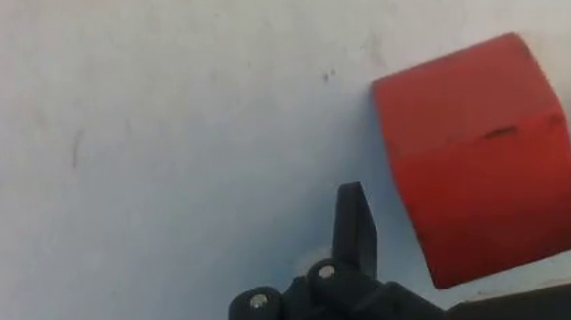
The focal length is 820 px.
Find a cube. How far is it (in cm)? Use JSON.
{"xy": [480, 159], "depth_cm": 21.7}
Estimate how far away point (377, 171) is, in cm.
27.3
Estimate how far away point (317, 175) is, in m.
0.272
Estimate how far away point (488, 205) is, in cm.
22.6
